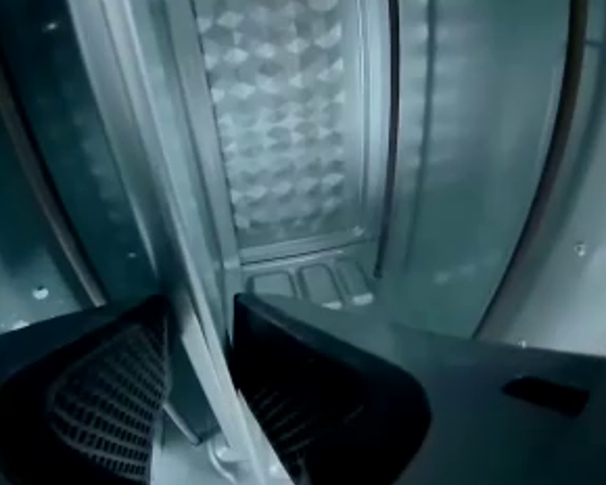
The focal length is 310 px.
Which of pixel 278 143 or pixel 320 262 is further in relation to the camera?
pixel 320 262

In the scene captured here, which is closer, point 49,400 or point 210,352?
point 49,400

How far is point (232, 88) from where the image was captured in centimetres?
22.9

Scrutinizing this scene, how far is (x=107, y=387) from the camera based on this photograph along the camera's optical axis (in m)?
0.067

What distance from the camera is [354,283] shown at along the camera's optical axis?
0.335m

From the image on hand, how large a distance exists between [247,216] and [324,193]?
81 millimetres

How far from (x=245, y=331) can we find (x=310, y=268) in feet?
0.820

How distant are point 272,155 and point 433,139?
13.4cm

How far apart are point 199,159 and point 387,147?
0.153 metres

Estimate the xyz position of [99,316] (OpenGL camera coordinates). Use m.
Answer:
(-0.050, -0.022, -0.072)

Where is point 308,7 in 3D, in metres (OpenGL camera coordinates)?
(0.015, 0.174, -0.203)

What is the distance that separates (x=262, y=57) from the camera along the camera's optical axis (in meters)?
0.219

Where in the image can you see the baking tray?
(128,93)

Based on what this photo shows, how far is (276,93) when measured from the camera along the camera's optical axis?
9.55 inches

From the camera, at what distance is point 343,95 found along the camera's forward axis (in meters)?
0.260

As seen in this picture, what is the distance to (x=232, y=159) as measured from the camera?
272mm

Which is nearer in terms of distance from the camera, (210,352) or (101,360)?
(101,360)

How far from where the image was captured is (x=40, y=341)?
0.056 meters
